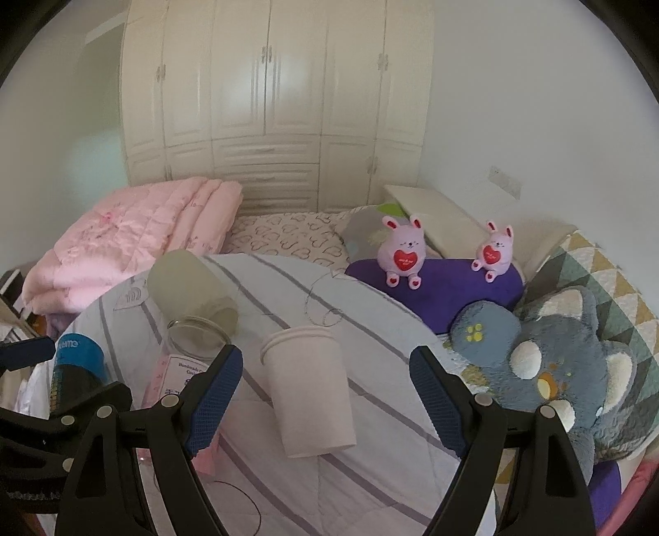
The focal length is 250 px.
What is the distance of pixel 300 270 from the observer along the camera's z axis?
0.356m

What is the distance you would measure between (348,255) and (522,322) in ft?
2.564

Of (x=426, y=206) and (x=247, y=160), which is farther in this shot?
(x=247, y=160)

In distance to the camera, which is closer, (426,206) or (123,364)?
(123,364)

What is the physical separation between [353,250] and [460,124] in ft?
3.483

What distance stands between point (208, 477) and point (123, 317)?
23.4cm

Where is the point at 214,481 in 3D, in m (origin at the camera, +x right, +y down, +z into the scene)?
(-0.087, 0.156, 0.141)

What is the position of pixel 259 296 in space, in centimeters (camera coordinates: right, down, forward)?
(-8.2, 1.6, 31.1)

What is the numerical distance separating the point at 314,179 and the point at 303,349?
69.19 inches

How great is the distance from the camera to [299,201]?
182.7cm

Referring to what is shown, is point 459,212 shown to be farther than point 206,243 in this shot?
Yes

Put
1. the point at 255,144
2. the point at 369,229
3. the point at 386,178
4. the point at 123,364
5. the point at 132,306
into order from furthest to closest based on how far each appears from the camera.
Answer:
1. the point at 386,178
2. the point at 255,144
3. the point at 369,229
4. the point at 132,306
5. the point at 123,364

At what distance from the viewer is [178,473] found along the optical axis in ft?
0.140

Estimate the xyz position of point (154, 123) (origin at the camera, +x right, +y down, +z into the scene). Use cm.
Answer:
(-125.0, -116.7, 127.4)

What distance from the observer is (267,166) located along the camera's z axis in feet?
5.392

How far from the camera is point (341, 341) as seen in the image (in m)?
0.263

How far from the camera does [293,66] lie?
3.978 feet

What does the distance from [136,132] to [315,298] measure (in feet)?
6.782

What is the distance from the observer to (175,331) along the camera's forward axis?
0.677 feet

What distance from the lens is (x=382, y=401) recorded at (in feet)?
0.689

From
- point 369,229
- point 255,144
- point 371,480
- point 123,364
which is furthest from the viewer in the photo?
point 255,144

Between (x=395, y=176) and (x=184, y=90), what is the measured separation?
1707 mm

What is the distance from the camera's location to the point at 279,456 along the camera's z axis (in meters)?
0.167
